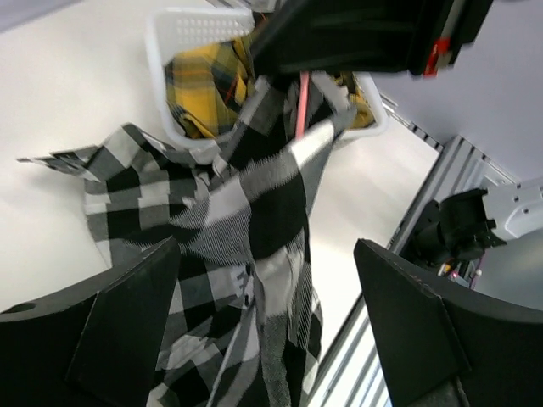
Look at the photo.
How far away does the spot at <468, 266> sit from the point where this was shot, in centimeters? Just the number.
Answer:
57.5
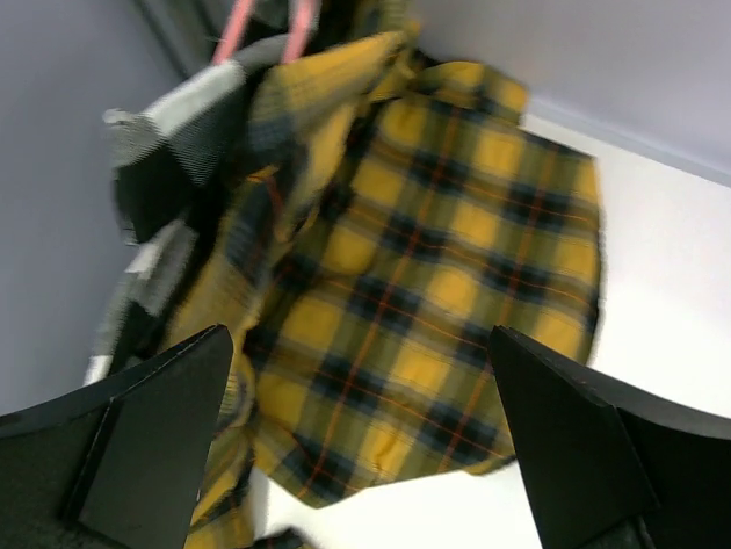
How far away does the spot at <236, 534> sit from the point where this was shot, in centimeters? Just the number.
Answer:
45.4
